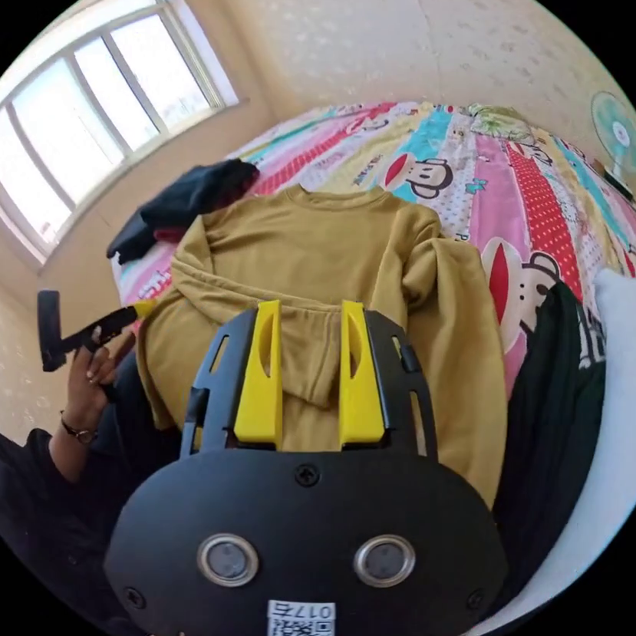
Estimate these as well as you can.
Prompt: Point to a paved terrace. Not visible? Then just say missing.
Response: missing

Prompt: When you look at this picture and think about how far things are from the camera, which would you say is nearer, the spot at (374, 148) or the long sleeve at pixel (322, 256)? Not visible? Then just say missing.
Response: The long sleeve at pixel (322, 256).

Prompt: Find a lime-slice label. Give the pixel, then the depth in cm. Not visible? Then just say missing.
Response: missing

